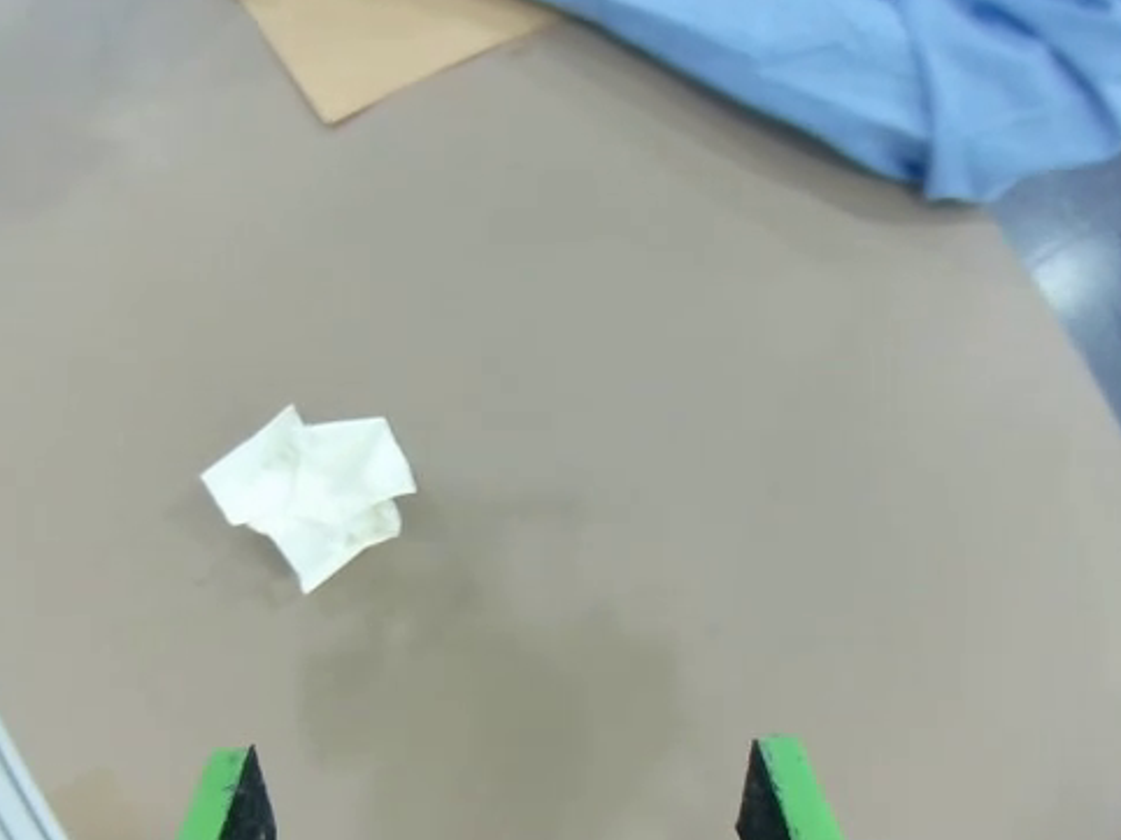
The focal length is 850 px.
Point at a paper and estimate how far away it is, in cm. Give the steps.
Position in the image: (315, 487)
Edge pixels: (263, 531), (392, 432)
Size in pixels = √((392 − 263)² + (531 − 432)²) = 163 px
True size ≈ 7.0 cm
Distance from the camera = focal length × true size ÷ size in pixels = 850 × 7.0 ÷ 163 = 36.5 cm
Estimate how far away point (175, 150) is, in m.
0.393
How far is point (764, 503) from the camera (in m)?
0.385
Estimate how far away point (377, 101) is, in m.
0.398
